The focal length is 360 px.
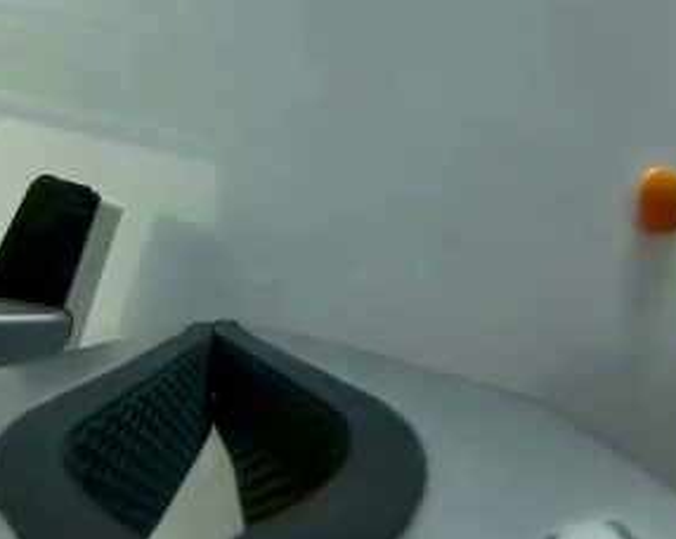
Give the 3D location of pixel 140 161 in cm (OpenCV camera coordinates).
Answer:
(-14.1, -7.2, 22.4)

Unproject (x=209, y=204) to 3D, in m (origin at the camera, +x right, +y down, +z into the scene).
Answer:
(-0.078, -0.038, 0.211)

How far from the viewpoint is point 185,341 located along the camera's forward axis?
0.100m

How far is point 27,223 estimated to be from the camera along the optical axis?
0.134 m

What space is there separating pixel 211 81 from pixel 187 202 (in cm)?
9.1

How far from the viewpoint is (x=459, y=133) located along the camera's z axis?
0.187 metres

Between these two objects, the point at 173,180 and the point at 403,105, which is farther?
the point at 173,180

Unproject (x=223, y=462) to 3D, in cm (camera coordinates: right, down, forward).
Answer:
(-5.6, 11.0, 19.6)

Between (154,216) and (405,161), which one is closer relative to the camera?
(405,161)

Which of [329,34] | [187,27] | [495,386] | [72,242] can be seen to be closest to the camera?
[72,242]

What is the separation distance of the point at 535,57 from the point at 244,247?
7.84 inches

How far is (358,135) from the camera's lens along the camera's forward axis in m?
0.197

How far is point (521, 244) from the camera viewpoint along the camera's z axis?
18.1 cm

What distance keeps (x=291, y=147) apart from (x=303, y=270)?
0.236 feet

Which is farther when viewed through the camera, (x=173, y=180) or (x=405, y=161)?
(x=173, y=180)

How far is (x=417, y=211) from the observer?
190mm

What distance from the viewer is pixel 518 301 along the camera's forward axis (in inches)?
7.09

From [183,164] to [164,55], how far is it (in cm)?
10.7

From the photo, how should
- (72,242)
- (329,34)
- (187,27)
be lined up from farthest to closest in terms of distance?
1. (187,27)
2. (329,34)
3. (72,242)

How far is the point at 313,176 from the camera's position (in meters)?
0.200

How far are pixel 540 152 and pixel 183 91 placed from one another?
0.233 m

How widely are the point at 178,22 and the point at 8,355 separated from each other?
0.897 ft

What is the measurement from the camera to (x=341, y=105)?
0.199 metres
